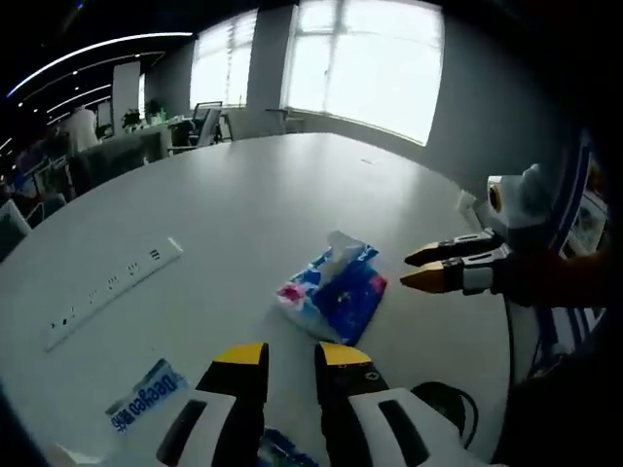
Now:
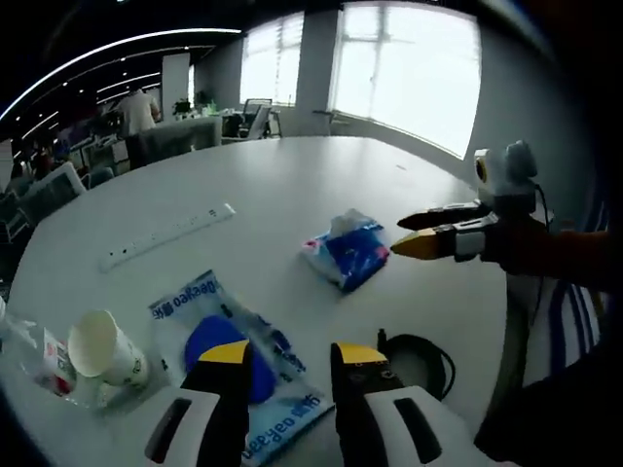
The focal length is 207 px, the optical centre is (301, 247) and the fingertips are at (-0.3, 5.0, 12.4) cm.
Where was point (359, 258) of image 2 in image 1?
[356, 301]
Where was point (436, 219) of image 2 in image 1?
[446, 252]
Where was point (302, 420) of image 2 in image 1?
out of view
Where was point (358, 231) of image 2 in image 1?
[351, 265]
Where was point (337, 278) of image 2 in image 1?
[330, 336]
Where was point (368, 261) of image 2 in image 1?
[367, 302]
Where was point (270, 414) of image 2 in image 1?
out of view
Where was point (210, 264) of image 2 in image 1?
[162, 334]
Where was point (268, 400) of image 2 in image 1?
out of view
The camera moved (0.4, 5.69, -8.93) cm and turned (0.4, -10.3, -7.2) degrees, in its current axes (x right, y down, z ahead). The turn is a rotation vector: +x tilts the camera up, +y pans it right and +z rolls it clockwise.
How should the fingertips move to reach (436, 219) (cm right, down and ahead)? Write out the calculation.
In image 1: (446, 252)
Lens distortion: too large to triangulate
Depth by eye ≈ 21.8 cm
Right of the camera ≈ 16.9 cm
Down from the camera ≈ -3.5 cm
From the fingertips = (right, down, depth) - fingertips = (16.9, -3.5, 21.8) - (-0.3, 5.0, 12.4) = (17.2, -8.5, 9.4) cm
Is that point where the fingertips would close? no
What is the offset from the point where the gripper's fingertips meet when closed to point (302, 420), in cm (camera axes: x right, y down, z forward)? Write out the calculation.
In image 1: out of view, so can't triangulate
Depth by eye ≈ 13.7 cm
Right of the camera ≈ 0.1 cm
Down from the camera ≈ 15.5 cm
From the fingertips = (right, down, depth) - fingertips = (0.1, 15.5, 13.7) - (-0.3, 5.0, 12.4) = (0.4, 10.5, 1.3) cm
Is that point where the fingertips would close? no
